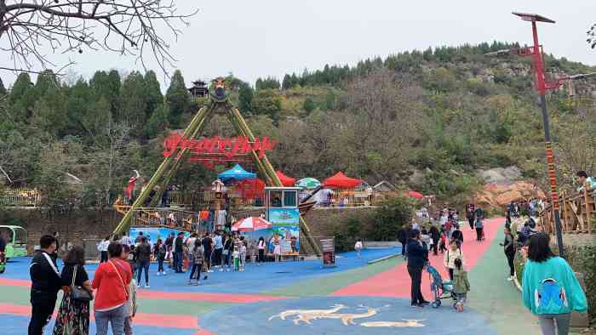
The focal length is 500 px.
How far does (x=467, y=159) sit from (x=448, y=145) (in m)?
2.62

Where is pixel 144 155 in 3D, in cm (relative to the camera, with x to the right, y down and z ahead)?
(-1620, -130, 5244)

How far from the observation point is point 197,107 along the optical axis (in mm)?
66625

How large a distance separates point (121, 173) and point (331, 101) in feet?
152

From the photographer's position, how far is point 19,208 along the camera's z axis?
3278 cm

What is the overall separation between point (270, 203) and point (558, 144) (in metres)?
18.0

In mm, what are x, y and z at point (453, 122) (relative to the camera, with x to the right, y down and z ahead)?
(20791, -5981, 66562)

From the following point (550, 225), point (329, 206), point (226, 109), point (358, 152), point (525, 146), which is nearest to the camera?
point (550, 225)

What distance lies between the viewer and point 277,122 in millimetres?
66938

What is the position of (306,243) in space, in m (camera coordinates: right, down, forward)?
(0.51, 4.35, 28.39)

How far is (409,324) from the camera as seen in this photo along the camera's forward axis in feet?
30.8

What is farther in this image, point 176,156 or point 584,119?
point 584,119

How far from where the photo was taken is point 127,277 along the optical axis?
22.2 feet

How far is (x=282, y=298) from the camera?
13250mm

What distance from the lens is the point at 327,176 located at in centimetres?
4344

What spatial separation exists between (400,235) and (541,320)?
16.1 metres

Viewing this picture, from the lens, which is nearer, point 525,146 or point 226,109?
point 226,109

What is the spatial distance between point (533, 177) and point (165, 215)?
3786cm

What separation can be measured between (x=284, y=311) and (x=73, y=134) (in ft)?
166

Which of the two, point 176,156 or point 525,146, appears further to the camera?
point 525,146

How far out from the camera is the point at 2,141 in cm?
3766

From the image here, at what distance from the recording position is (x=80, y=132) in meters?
55.3

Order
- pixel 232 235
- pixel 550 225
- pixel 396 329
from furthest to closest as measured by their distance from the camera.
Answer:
pixel 232 235 → pixel 550 225 → pixel 396 329
